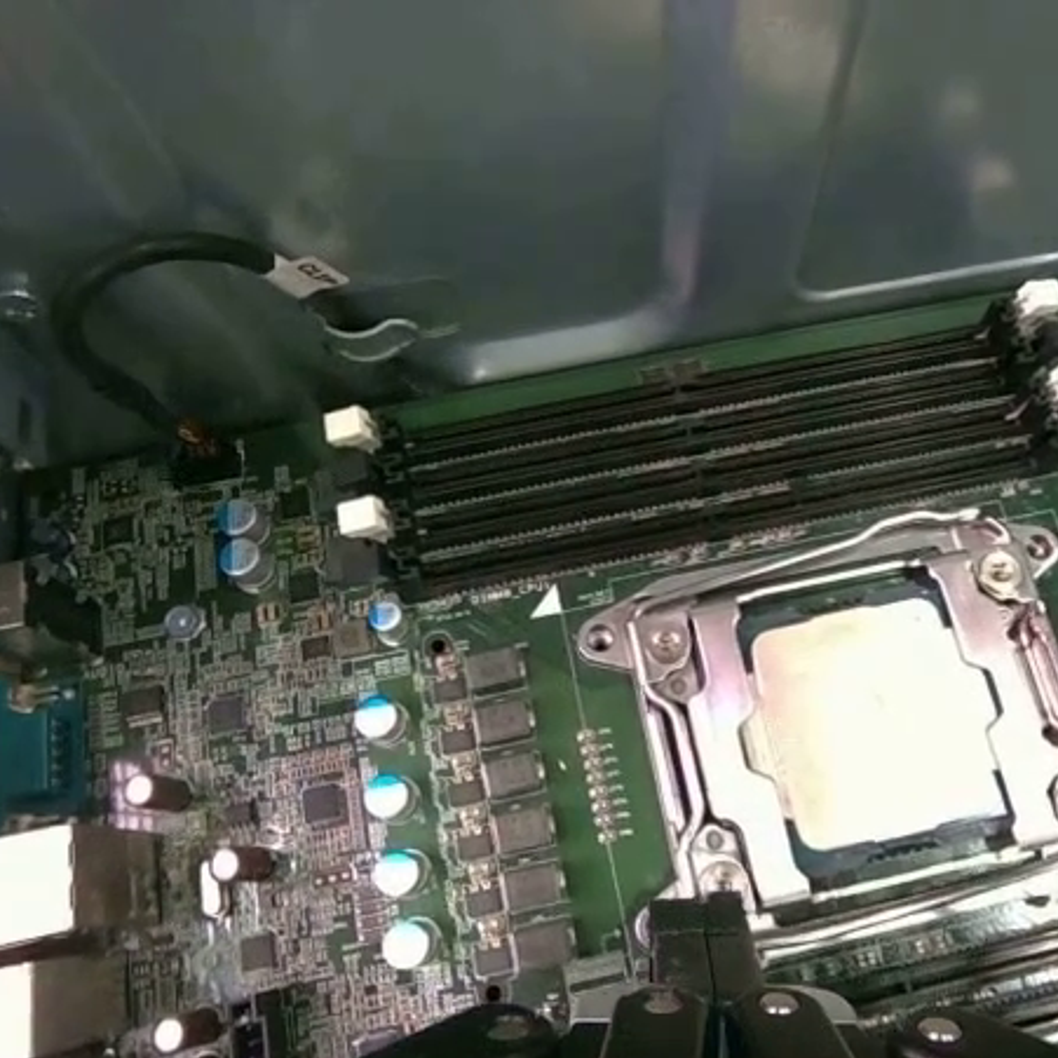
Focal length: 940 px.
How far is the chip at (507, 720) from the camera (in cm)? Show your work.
Real span ≈ 1.1 cm
Edges: (478, 726), (533, 715)
Apparent span = √((533 - 478)² + (726 - 715)²) = 56 px
Depth = focal length × real span / apparent span = 940 × 1.1 / 56 = 18.5 cm
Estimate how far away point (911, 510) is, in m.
0.197
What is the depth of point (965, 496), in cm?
20.0
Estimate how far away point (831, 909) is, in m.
0.171
